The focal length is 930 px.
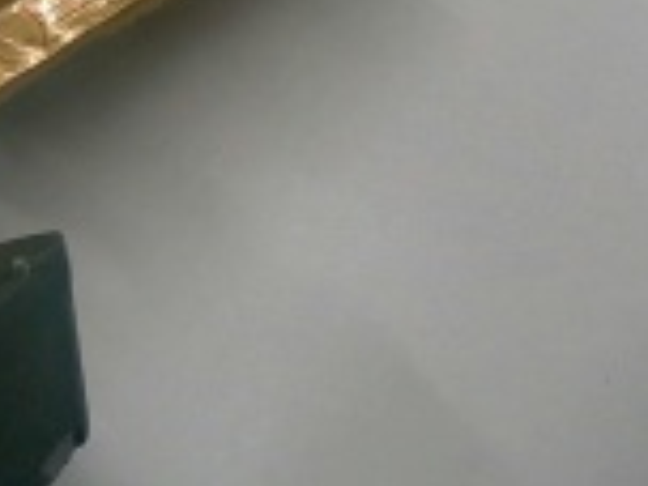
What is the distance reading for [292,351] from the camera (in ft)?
0.446

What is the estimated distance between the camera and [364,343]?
13.6cm

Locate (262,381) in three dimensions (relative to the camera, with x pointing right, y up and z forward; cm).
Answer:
(-0.8, -2.0, 13.5)

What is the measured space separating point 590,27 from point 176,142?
7.2cm

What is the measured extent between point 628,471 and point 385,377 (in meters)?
0.036

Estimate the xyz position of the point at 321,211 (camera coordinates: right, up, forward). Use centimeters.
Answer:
(0.0, 0.5, 14.5)

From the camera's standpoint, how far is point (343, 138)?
15.0 centimetres

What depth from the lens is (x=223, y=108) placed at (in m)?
0.154

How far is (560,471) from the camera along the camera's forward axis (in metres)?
0.125

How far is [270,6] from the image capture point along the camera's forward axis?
162mm

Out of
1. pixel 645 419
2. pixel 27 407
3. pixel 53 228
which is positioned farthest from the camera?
pixel 53 228

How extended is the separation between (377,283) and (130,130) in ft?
0.158

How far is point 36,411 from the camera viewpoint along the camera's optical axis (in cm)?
8.3

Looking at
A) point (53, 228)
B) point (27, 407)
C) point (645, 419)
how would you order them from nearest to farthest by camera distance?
point (27, 407), point (645, 419), point (53, 228)

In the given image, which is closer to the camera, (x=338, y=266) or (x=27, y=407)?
(x=27, y=407)

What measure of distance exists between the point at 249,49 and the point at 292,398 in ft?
0.200

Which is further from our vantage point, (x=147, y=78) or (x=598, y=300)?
(x=147, y=78)

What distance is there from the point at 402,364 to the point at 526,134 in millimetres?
43

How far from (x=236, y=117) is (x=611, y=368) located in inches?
2.81

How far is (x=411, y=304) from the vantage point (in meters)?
0.137

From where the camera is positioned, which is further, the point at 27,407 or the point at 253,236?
the point at 253,236

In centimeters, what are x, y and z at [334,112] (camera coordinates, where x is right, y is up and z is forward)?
(0.2, 2.1, 15.2)

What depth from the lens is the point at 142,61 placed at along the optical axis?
159 mm
